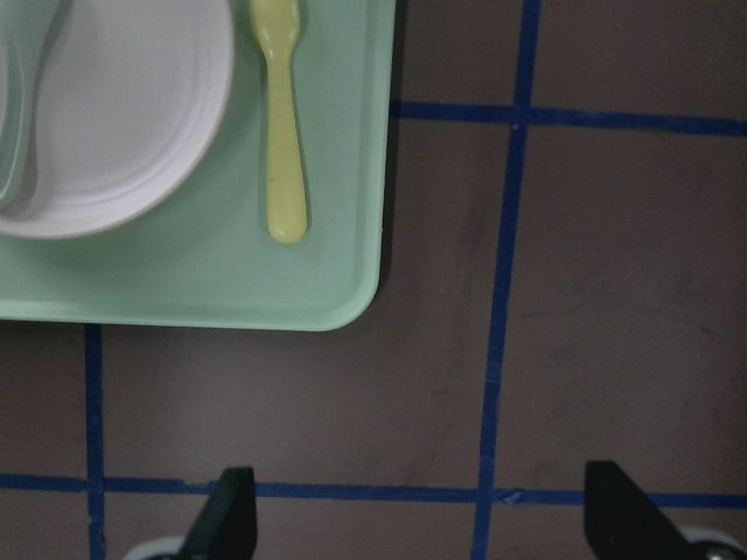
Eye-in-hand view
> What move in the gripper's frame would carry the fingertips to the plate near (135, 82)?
Left by 146 millimeters, up by 153 millimeters, forward by 155 millimeters
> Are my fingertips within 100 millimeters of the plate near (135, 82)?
No
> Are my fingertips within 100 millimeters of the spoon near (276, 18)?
No
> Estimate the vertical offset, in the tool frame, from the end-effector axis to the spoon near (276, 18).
Up by 187 millimeters
